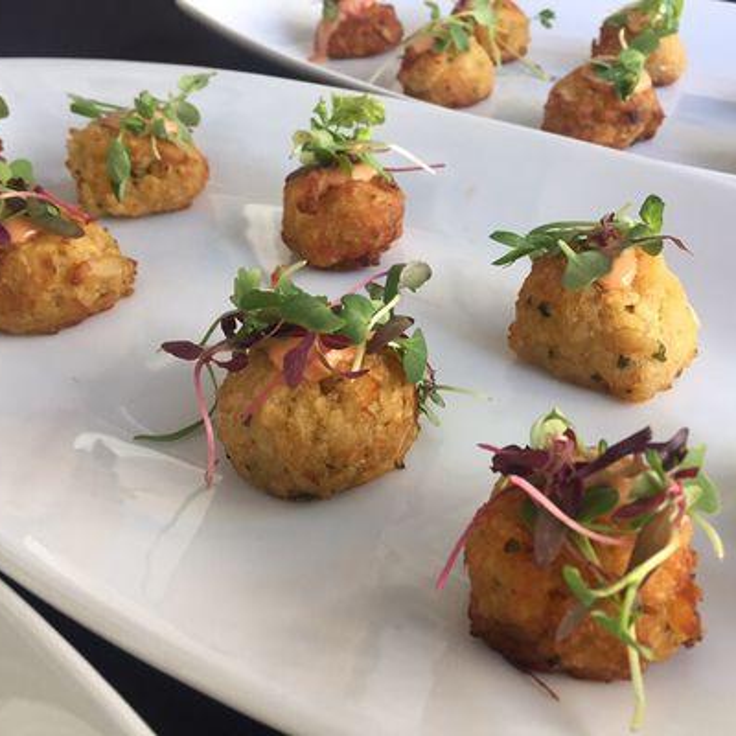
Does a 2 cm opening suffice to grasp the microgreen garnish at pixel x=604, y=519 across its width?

no

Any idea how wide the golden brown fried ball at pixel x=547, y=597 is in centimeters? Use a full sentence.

The width of the golden brown fried ball at pixel x=547, y=597 is 4.0 cm.

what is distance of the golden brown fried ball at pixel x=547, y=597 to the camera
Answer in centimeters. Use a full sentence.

The golden brown fried ball at pixel x=547, y=597 appears at a camera distance of 27.3 cm.

